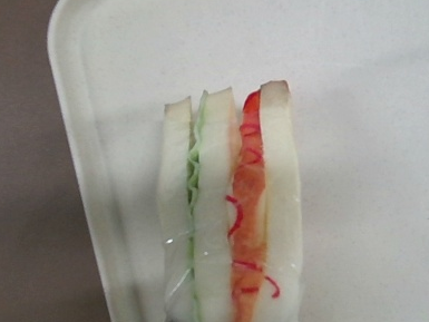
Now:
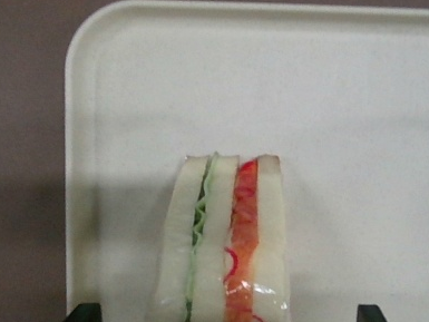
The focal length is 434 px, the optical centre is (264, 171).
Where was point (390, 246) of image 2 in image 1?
[417, 168]
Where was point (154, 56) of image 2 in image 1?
[134, 24]
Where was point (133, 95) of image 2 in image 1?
[122, 69]
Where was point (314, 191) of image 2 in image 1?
[326, 127]
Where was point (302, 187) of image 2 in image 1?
[313, 126]
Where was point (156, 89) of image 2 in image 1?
[144, 58]
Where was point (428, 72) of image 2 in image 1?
out of view
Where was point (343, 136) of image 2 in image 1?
[345, 64]
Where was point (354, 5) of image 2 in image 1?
out of view
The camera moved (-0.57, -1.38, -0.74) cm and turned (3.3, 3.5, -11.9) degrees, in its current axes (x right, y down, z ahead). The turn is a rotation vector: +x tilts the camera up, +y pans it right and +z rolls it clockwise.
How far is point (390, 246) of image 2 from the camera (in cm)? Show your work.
Match in image 1: (417, 168)
Lens distortion: small
Corrected for the turn = (417, 168) rotated by (-3.3, -3.5, 11.9) degrees = (383, 221)
Disparity in y = 221 - 246 = -25 px
Pixels from centre = 221 - 171 = 50 px
Depth = (focal length * move down - pixels from centre * move ahead) / disparity = (434 * (-1.38) - 50 * (-0.74)) / (-25) = (-598.92 - (-37)) / (-25) = -561.92 / (-25) = 22.5 cm
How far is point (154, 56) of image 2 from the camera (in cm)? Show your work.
Match in image 1: (134, 24)
Lens distortion: small
Corrected for the turn = (134, 24) rotated by (-3.3, -3.5, 11.9) degrees = (138, 23)
Disparity in y = 23 - 56 = -33 px
Pixels from centre = 23 - 171 = -148 px
Depth = (focal length * move down - pixels from centre * move ahead) / disparity = (434 * (-1.38) - (-148) * (-0.74)) / (-33) = (-598.92 - 109.52) / (-33) = -708.44 / (-33) = 21.5 cm
